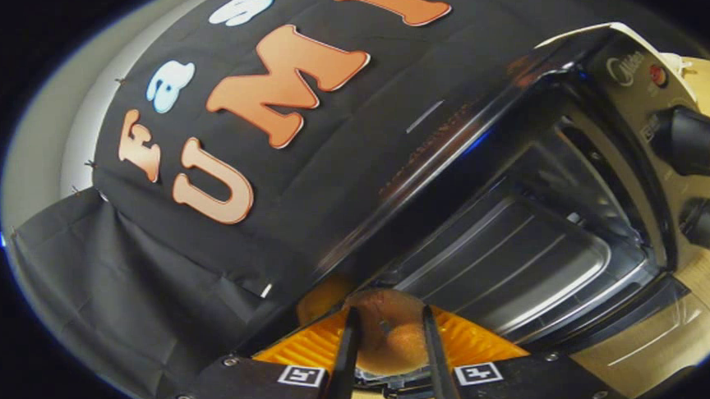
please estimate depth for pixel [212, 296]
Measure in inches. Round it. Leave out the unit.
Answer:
34
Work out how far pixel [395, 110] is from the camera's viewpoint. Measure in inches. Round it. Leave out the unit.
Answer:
22
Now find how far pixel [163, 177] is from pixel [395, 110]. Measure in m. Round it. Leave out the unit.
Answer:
0.76
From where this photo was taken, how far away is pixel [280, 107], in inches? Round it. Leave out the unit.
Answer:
23
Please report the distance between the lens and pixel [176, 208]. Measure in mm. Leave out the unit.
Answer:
778
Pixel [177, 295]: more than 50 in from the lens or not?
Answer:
nope
